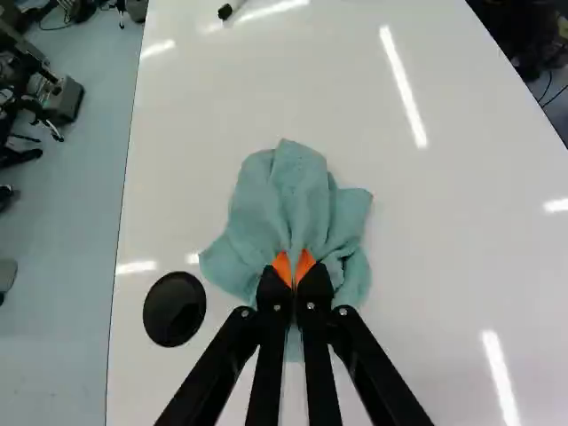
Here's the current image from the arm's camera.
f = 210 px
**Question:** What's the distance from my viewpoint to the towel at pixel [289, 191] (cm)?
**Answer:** about 20.6 cm

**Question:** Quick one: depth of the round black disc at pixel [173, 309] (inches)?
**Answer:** about 9.5 in

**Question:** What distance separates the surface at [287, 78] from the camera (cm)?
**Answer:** about 32.8 cm

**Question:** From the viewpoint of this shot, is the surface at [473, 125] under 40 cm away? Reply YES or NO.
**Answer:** YES

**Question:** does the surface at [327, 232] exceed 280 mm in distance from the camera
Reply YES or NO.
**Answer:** NO

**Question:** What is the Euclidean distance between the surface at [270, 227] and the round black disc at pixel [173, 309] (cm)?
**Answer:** about 15.9 cm

